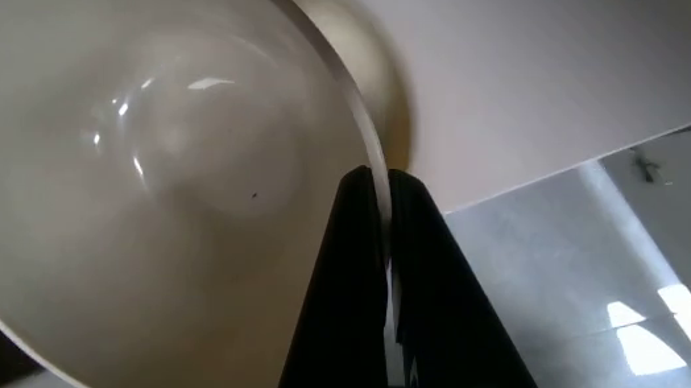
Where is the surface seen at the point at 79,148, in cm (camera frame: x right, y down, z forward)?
(-10.7, -1.8, 17.4)

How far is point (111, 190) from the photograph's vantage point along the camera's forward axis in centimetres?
18.0

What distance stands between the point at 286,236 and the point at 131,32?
9.6cm

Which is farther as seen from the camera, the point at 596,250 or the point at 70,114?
the point at 596,250

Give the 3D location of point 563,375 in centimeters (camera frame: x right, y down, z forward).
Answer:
(30.2, 25.1, 59.3)

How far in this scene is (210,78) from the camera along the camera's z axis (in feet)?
0.56

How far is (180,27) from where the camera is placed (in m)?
0.16

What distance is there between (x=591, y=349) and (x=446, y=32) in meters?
0.54

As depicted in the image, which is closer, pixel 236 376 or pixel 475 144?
pixel 236 376

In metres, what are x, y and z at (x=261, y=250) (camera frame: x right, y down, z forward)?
(-0.035, 0.023, 0.181)

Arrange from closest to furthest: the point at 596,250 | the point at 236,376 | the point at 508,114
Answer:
1. the point at 236,376
2. the point at 508,114
3. the point at 596,250

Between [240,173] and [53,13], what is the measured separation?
8.3 cm

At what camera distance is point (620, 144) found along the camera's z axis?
19.9 centimetres

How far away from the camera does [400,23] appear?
0.753ft

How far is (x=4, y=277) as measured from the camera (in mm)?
154

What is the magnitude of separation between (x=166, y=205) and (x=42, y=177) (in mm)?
46

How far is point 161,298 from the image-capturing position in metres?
0.17

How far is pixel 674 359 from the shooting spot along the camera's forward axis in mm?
553

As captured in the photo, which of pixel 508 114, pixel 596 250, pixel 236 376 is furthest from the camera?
pixel 596 250

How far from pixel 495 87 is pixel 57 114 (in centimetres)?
19.3

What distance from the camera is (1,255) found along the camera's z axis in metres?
0.16

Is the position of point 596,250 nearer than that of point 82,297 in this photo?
No

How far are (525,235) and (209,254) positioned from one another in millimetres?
514
